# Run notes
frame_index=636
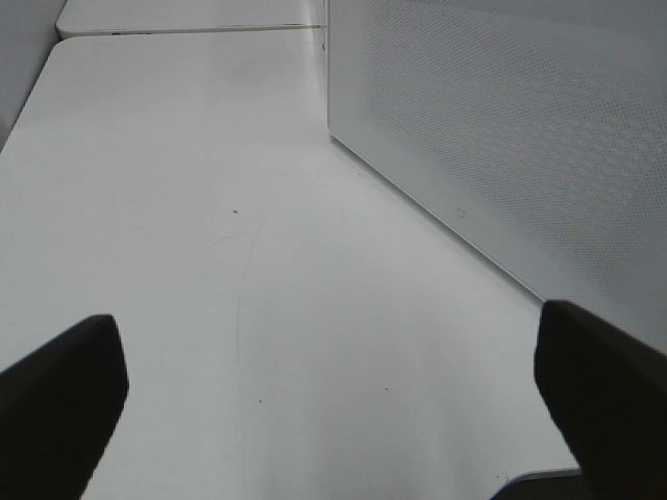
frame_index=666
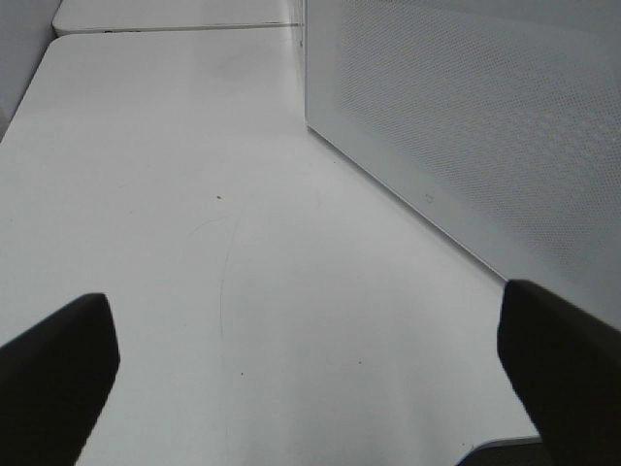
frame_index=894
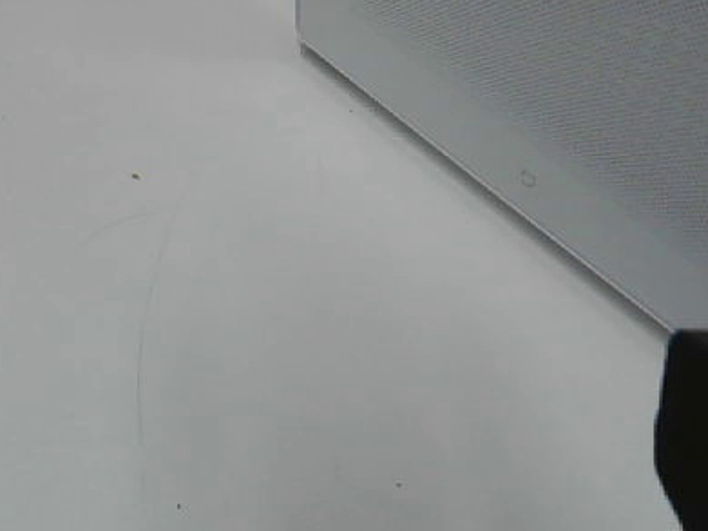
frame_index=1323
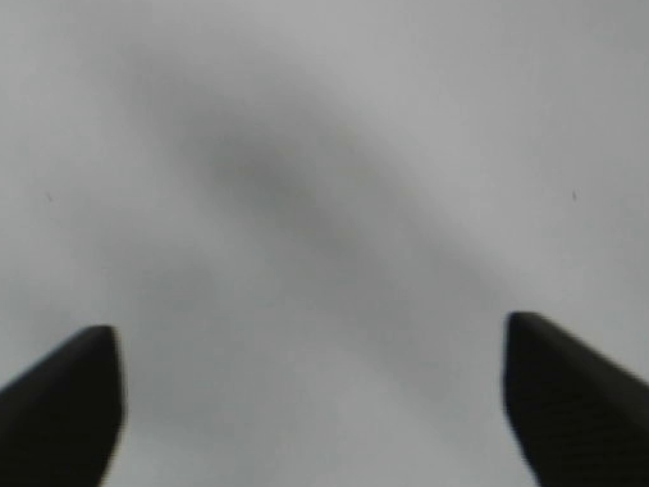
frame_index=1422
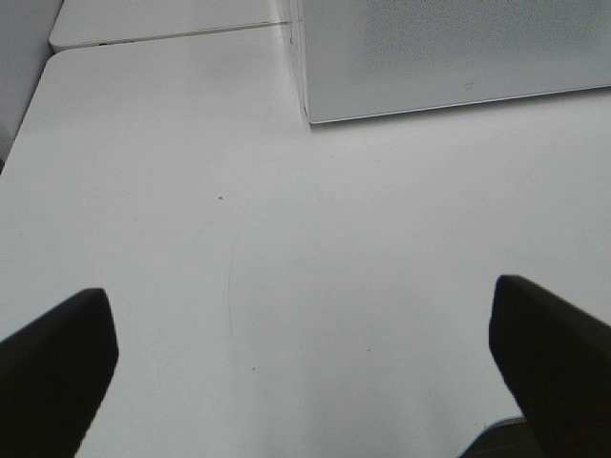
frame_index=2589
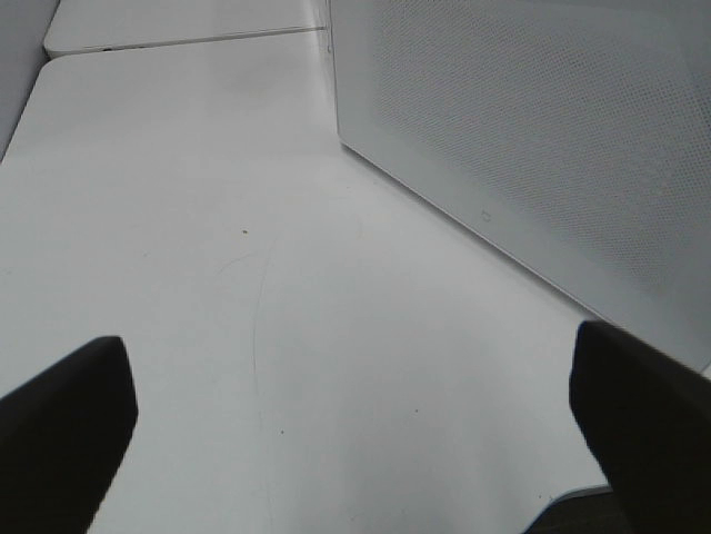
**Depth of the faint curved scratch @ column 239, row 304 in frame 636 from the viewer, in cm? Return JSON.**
{"answer_cm": 41.5}

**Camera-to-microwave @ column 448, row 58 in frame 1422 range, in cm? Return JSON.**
{"answer_cm": 47.4}

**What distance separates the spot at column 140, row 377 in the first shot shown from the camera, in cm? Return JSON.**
{"answer_cm": 37.6}

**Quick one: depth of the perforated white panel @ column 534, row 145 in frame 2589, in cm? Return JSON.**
{"answer_cm": 34.2}

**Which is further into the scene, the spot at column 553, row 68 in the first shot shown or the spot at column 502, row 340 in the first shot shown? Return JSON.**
{"answer": "spot at column 502, row 340 in the first shot shown"}

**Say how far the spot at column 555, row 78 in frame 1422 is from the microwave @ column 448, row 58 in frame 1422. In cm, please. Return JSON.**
{"answer_cm": 13.0}

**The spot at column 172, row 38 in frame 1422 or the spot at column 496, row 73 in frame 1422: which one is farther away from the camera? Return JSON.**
{"answer": "spot at column 172, row 38 in frame 1422"}

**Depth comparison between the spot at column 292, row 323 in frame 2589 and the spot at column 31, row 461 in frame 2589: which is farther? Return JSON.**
{"answer": "spot at column 292, row 323 in frame 2589"}

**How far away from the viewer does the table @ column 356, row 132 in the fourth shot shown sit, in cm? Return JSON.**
{"answer_cm": 22.4}

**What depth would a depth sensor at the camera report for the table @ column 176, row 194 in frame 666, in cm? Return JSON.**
{"answer_cm": 48.3}

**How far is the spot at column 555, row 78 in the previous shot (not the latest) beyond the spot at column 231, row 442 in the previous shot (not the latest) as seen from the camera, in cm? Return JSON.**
{"answer_cm": 17.7}

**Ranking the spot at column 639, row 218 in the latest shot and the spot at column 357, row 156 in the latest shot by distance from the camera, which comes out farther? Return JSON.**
{"answer": "spot at column 357, row 156 in the latest shot"}

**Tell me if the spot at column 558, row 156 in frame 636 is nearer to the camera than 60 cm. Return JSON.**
{"answer": true}

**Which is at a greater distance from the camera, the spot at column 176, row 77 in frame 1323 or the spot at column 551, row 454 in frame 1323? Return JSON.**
{"answer": "spot at column 176, row 77 in frame 1323"}

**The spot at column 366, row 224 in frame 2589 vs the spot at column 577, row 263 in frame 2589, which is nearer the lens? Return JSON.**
{"answer": "spot at column 577, row 263 in frame 2589"}

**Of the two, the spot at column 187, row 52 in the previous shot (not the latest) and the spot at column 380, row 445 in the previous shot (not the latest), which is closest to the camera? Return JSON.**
{"answer": "spot at column 380, row 445 in the previous shot (not the latest)"}

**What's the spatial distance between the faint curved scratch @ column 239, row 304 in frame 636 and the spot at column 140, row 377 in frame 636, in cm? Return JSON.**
{"answer_cm": 8.8}

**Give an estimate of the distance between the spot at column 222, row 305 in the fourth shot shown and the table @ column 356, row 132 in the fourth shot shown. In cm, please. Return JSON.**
{"answer_cm": 7.7}

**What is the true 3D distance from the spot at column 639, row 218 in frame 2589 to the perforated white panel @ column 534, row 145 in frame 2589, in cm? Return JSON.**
{"answer_cm": 7.4}

